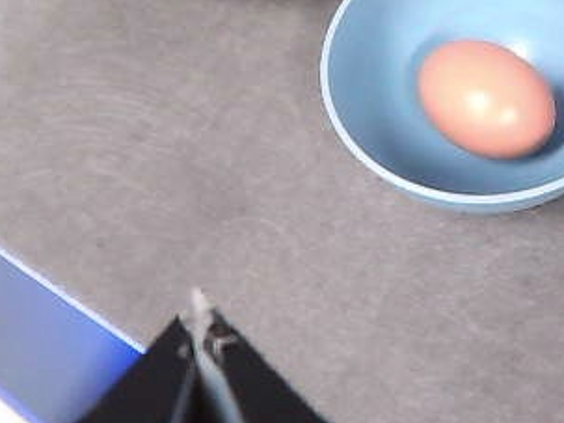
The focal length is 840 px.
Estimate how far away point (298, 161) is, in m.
0.387
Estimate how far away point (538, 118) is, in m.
0.327
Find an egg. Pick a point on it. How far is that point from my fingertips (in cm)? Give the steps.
Where the fingertips would meet: pixel (200, 334), depth: about 13.4 cm
Egg: pixel (481, 95), depth: about 33.3 cm
Forward = object depth - fingertip depth = 33.3 - 13.4 = 19.9 cm
Right of the fingertips: about 11.1 cm
Down from the fingertips: about -5.6 cm
Distance = sqrt(forward^2 + right^2 + down^2) = sqrt(19.9^2 + 11.1^2 + (-5.6)^2) = 23.5 cm
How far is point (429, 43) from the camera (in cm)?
36.9
